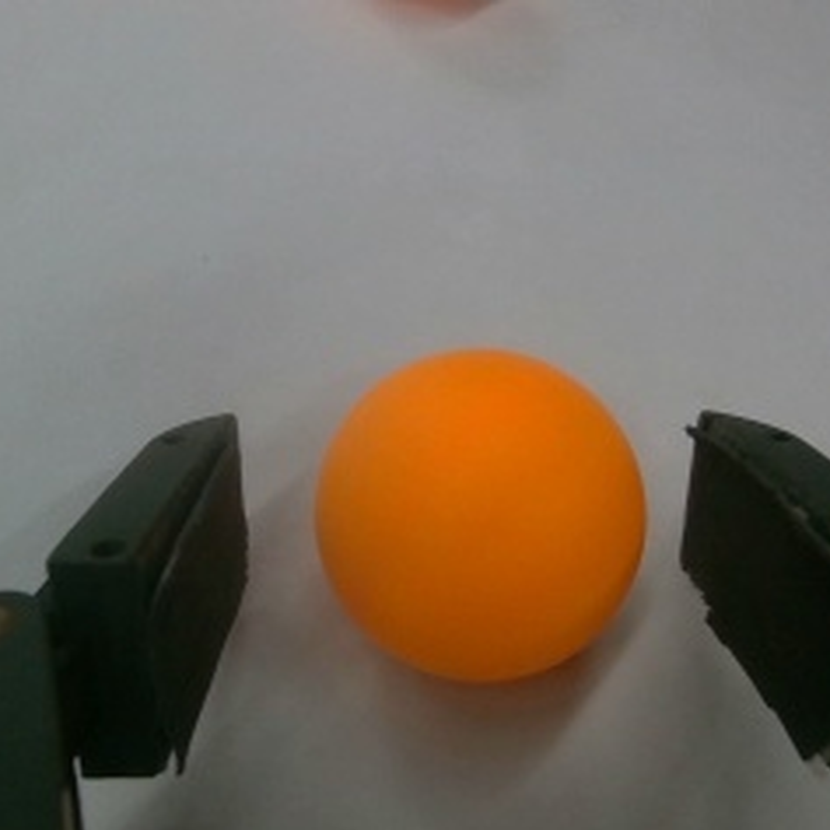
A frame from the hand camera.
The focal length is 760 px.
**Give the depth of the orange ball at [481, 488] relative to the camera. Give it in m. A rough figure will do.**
0.08 metres

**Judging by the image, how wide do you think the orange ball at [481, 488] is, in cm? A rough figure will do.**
4 centimetres

